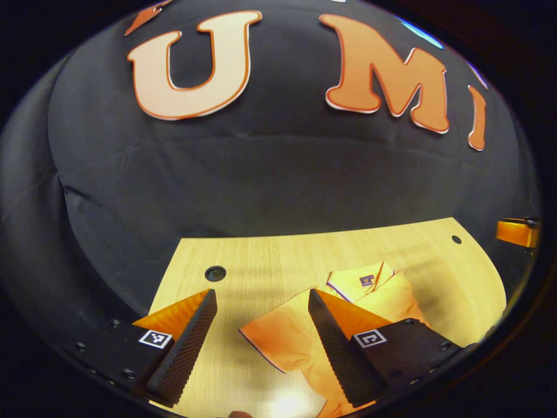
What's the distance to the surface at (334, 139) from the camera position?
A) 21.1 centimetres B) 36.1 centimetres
B) 36.1 centimetres

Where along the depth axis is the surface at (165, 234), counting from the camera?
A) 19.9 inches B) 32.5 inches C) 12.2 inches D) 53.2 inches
A) 19.9 inches

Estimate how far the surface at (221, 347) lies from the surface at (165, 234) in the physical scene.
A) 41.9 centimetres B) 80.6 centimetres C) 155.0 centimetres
A) 41.9 centimetres

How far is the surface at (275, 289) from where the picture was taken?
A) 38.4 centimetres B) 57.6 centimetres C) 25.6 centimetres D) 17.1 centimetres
A) 38.4 centimetres

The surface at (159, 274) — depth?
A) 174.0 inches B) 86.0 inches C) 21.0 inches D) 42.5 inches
C) 21.0 inches

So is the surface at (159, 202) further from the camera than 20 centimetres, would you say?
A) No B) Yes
B) Yes

